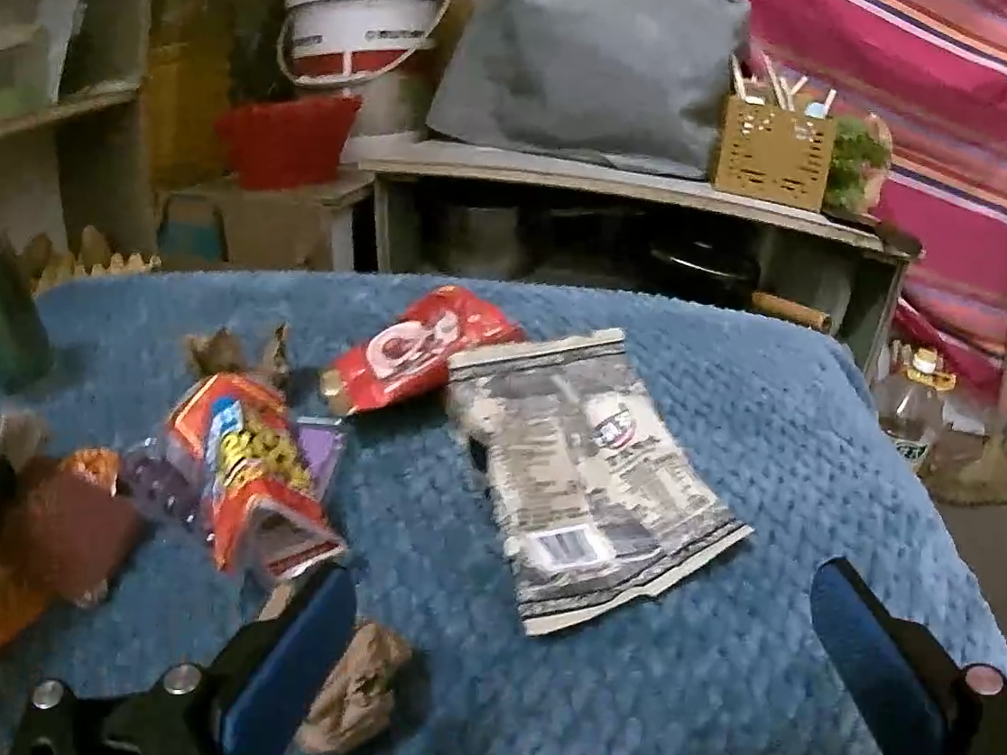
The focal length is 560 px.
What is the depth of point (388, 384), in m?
0.254
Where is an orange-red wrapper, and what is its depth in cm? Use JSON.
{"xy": [253, 475], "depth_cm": 16.6}
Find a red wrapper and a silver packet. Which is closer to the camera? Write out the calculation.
Red wrapper: at (417, 348), depth ≈ 28.2 cm
Silver packet: at (587, 465), depth ≈ 22.8 cm
Depths: 22.8 < 28.2
Answer: silver packet
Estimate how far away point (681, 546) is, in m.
0.207
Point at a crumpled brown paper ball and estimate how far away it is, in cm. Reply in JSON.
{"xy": [358, 688], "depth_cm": 12.6}
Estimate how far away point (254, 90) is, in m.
0.788
